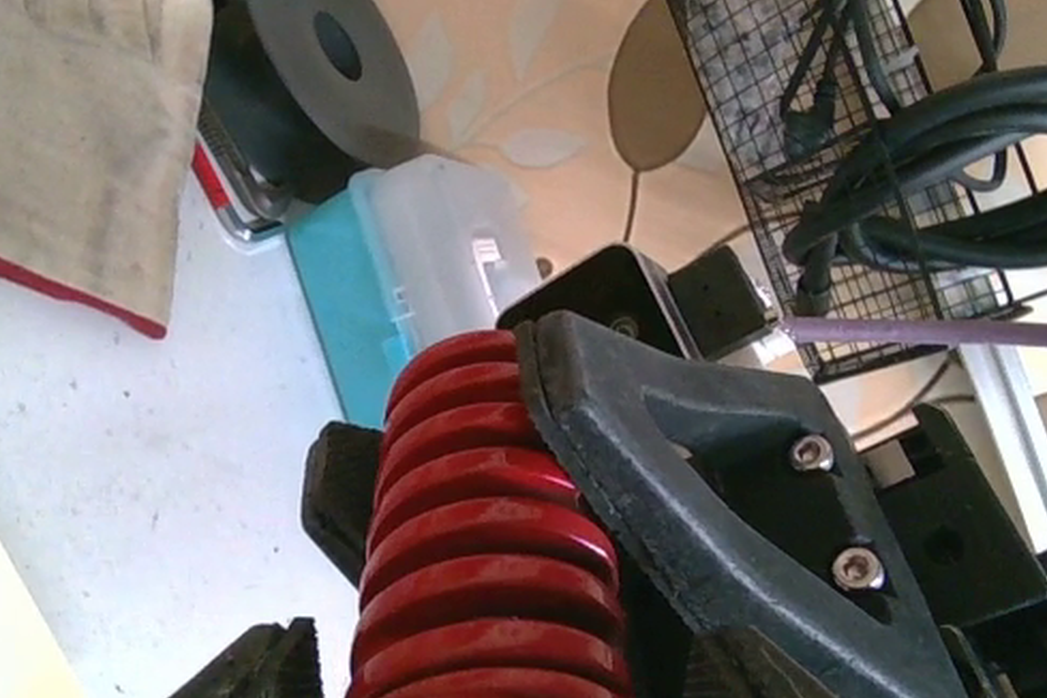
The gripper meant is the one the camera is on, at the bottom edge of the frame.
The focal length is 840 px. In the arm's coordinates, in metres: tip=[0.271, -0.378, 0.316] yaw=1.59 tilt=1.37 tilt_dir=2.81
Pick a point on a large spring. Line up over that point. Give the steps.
Large spring: at (484, 562)
Where the gripper would land: (514, 672)
Error right in the image ~ -0.014 m
Error up in the image ~ 0.005 m
Image right, in the arm's axes = (cos(yaw), sin(yaw)) = (cos(1.59), sin(1.59)) = (-0.019, 1.000)
Image up, in the arm's axes = (-sin(yaw), cos(yaw)) = (-1.000, -0.019)
Move = error right * image right + error up * image up = -0.014 * (-0.019, 1.000) + 0.005 * (-1.000, -0.019) = (-0.005, -0.014) m
New position = tip + move = (0.271, -0.378) + (-0.005, -0.014) = (0.266, -0.392) m
Distance to move = sqrt((-0.005)**2 + (-0.014)**2) = 0.015 m
Already lined up (within 0.02 m)? 0.015 < 0.02, so yes
